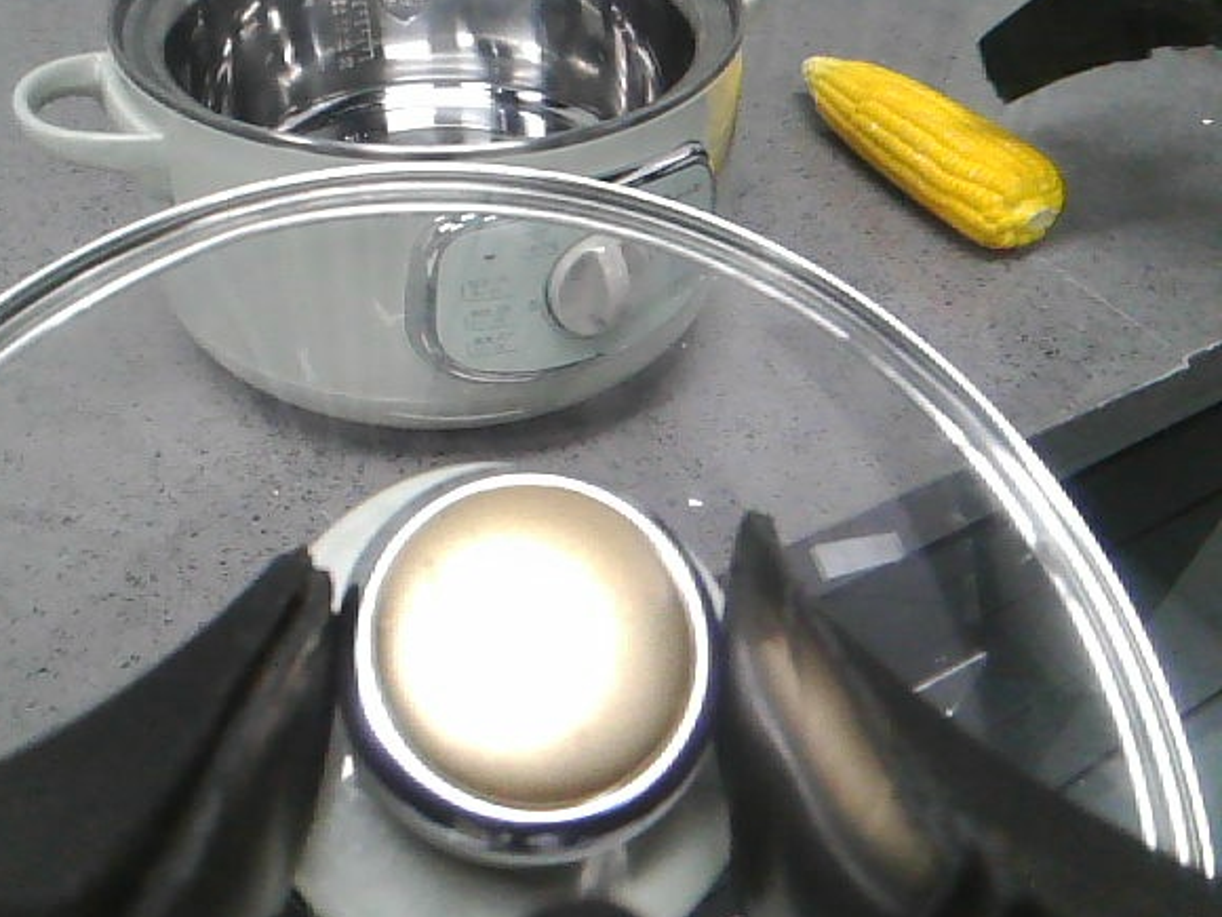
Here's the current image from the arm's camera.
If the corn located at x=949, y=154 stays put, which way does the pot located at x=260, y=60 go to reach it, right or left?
right
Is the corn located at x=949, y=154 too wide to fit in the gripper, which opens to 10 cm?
no
